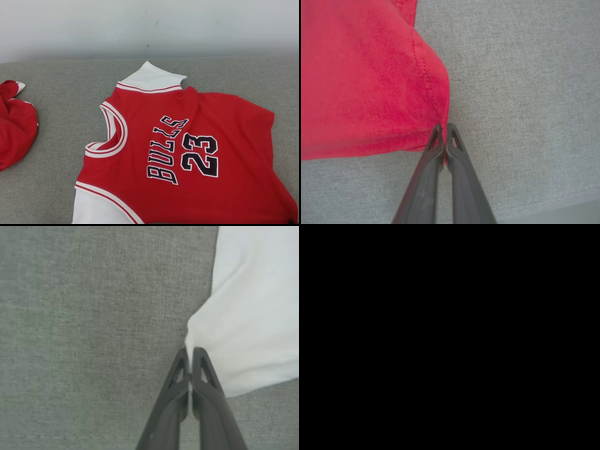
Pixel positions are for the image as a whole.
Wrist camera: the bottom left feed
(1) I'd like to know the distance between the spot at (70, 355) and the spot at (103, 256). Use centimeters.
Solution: approx. 4.7 centimeters
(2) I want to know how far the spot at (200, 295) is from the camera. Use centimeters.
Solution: approx. 10.4 centimeters
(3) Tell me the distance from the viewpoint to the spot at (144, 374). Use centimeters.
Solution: approx. 10.9 centimeters
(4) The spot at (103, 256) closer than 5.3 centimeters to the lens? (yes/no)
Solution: no
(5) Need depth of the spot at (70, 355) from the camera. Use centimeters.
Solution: approx. 10.8 centimeters
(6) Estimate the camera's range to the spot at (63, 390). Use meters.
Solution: approx. 0.109 meters
